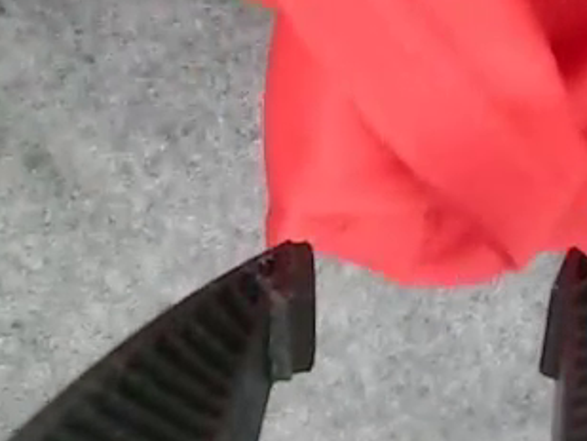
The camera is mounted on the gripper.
Question: Where along the depth axis is the surface at (139,424), counting from the camera?
(A) 10.1 inches
(B) 3.8 inches
(C) 6.2 inches
Answer: B

Question: Of the surface at (574,305) and the surface at (308,430), which lies nearer to the camera?
(A) the surface at (574,305)
(B) the surface at (308,430)
Answer: A

Question: Depth estimate for the surface at (31,94), please.
(A) 7.9 inches
(B) 4.4 inches
Answer: A

Question: Estimate the distance from the camera to the surface at (31,128).
(A) 8.1 inches
(B) 1.2 inches
(C) 2.3 inches
(D) 4.3 inches
Answer: A

Question: Need depth of the surface at (213,327) from the camera.
(A) 4.5 inches
(B) 2.7 inches
Answer: A

Question: What depth does the camera see the surface at (253,371) at?
(A) 18.0 inches
(B) 9.0 inches
(C) 2.3 inches
(D) 4.5 inches
Answer: D

